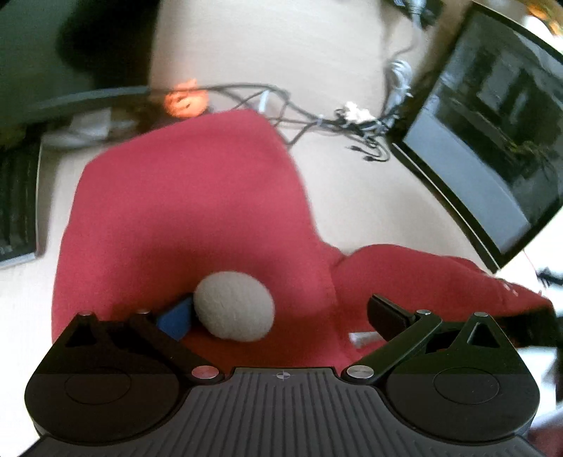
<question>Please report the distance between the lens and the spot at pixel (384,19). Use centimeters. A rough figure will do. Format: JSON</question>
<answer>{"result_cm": 36}</answer>
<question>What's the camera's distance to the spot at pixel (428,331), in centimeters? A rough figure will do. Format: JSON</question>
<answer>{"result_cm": 8}</answer>
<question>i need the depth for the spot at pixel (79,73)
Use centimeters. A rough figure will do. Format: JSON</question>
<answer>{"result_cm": 15}</answer>
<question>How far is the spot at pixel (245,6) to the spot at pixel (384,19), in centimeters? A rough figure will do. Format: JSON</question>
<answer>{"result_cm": 28}</answer>
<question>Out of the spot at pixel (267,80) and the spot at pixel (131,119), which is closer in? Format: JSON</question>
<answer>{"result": "spot at pixel (131,119)"}</answer>
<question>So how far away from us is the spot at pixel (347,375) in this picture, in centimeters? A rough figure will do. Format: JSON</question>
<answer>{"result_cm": 6}</answer>
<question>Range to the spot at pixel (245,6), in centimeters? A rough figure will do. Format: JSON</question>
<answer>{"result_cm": 26}</answer>
